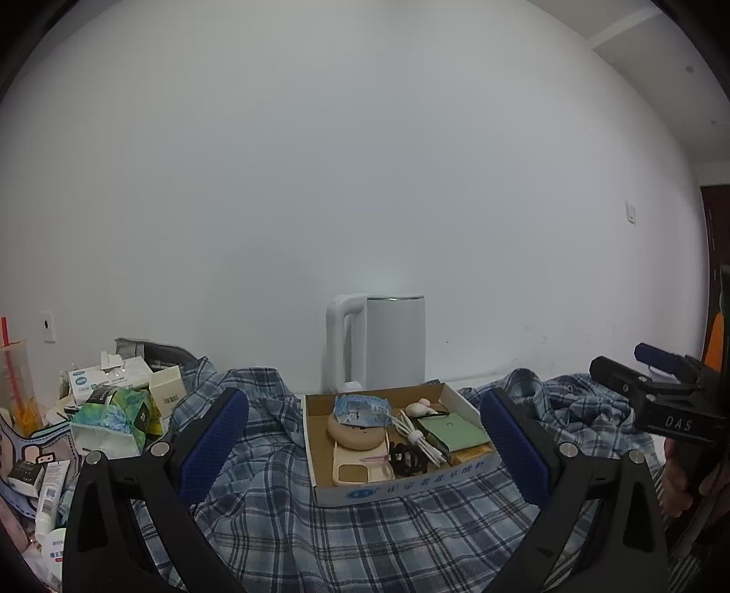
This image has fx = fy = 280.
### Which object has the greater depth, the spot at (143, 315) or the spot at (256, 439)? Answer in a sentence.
The spot at (143, 315) lies farther out.

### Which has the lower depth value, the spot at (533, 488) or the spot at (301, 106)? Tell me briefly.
the spot at (533, 488)

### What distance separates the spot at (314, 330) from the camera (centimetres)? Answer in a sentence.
That's 55.9 cm.

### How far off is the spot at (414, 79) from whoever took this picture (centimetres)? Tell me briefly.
Around 51.9 cm.

